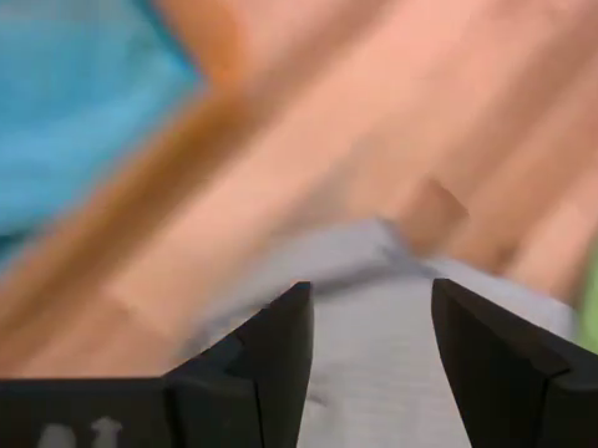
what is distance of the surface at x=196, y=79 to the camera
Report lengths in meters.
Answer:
0.190 meters
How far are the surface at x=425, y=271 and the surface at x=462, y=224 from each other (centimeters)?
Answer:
5.7 centimeters
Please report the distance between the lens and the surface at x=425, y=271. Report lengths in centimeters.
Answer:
22.4 centimeters
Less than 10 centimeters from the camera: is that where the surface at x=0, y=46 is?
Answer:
no
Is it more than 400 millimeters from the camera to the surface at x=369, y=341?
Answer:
no
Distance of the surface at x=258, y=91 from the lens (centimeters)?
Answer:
25.4 centimeters
